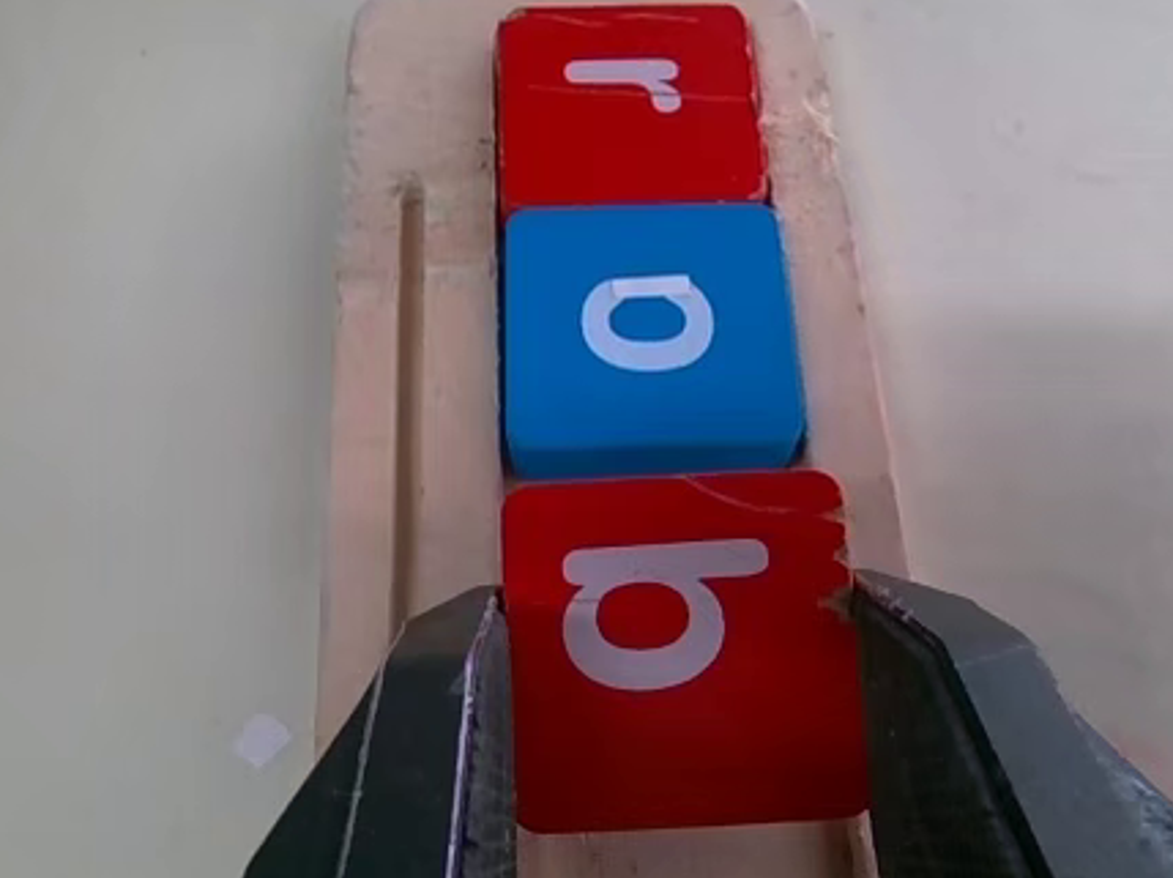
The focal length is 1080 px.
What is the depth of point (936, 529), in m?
0.118
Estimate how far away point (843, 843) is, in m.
0.100
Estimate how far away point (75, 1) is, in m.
0.148
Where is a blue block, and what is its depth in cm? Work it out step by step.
Position in the image: (652, 362)
Edges: (504, 345), (794, 335)
Size in pixels = √((794 - 504)² + (345 - 335)²) = 290 px
Physical size ≈ 3.1 cm
Distance = focal length × physical size / size in pixels = 1080 × 3.1 / 290 = 11.5 cm
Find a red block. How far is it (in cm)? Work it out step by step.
Position in the image: (687, 676)
Edges: (672, 476), (694, 825)
Size in pixels = √((694 - 672)² + (825 - 476)²) = 350 px
Physical size ≈ 3.1 cm
Distance = focal length × physical size / size in pixels = 1080 × 3.1 / 350 = 9.6 cm
